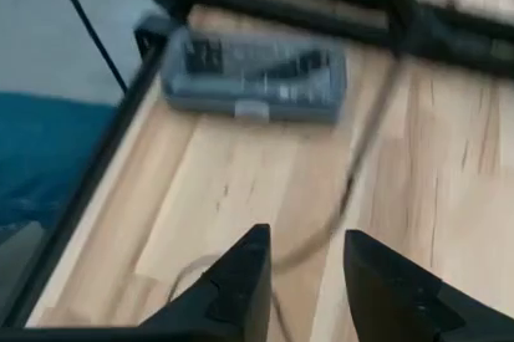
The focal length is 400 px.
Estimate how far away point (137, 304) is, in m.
0.27
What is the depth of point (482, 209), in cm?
32.8
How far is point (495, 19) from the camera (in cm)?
40.4
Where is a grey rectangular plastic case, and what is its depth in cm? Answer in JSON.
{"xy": [296, 98], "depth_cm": 33.5}
